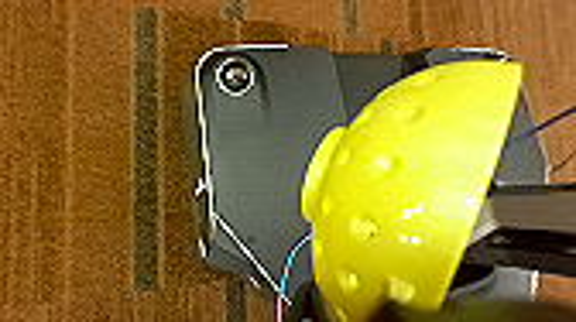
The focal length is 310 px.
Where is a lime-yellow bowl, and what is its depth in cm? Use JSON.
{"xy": [413, 190], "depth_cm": 8.0}
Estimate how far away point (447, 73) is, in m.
0.091
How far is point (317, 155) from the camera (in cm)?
11.0
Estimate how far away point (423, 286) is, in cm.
8.0
